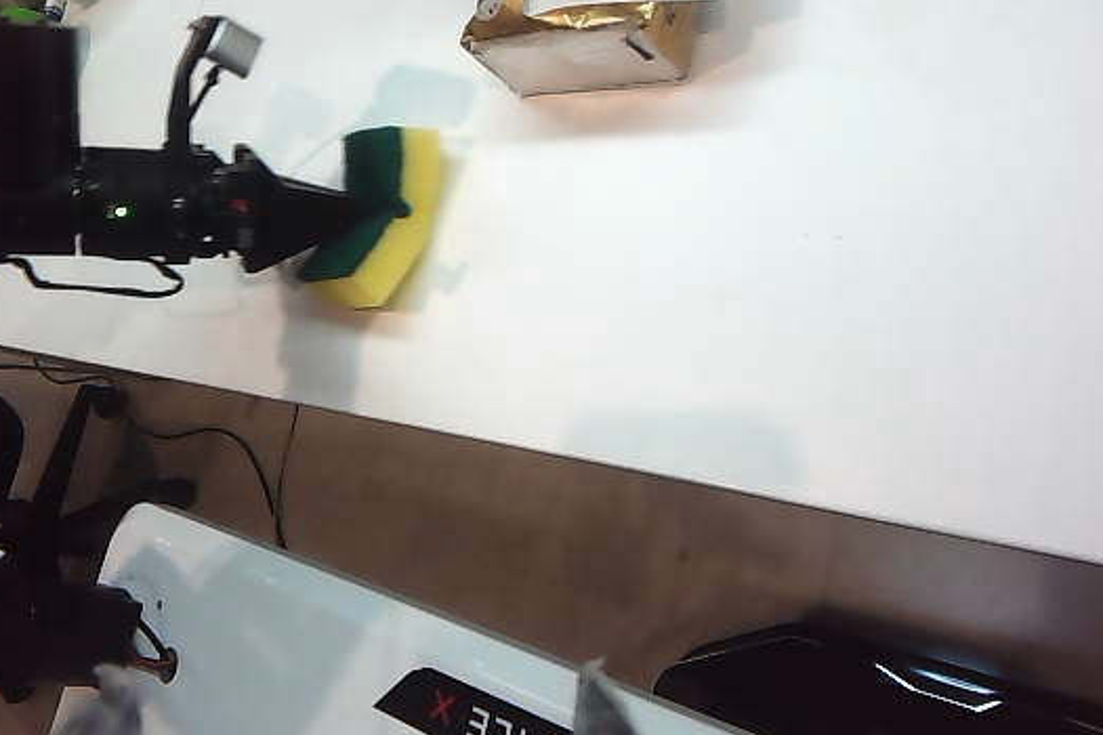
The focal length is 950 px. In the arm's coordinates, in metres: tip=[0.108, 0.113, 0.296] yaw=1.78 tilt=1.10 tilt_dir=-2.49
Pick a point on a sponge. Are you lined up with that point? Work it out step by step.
Sponge: at (358, 269)
Going straight down, the gripper lands at: (1019, 712)
Error right in the image ≈ -0.275 m
Error up in the image ≈ 0.216 m
Image right, in the arm's axes = (cos(yaw), sin(yaw)) = (cos(1.78), sin(1.78)) = (-0.208, 0.978)
Image up, in the arm's axes = (-sin(yaw), cos(yaw)) = (-0.978, -0.208)
Move = error right × image right + error up × image up = -0.275 × (-0.208, 0.978) + 0.216 × (-0.978, -0.208) = (-0.154, -0.314) m
Goal = tip + move = (0.108, 0.113) + (-0.154, -0.314) = (-0.046, -0.201) m
Distance to move = √((-0.154)² + (-0.314)²) = 0.350 m
Lined up (within 0.02 m)? 0.350 ≥ 0.02, so no
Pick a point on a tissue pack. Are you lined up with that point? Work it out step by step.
Tissue pack: at (595, 45)
Going straight down, the gripper lands at: (1019, 712)
Error right in the image ≈ -0.107 m
Error up in the image ≈ 0.267 m
Image right, in the arm's axes = (cos(yaw), sin(yaw)) = (cos(1.78), sin(1.78)) = (-0.208, 0.978)
Image up, in the arm's axes = (-sin(yaw), cos(yaw)) = (-0.978, -0.208)
Move = error right × image right + error up × image up = -0.107 × (-0.208, 0.978) + 0.267 × (-0.978, -0.208) = (-0.239, -0.160) m
Goal = tip + move = (0.108, 0.113) + (-0.239, -0.160) = (-0.131, -0.047) m
Distance to move = √((-0.239)² + (-0.160)²) = 0.288 m
Lined up (within 0.02 m)? 0.288 ≥ 0.02, so no
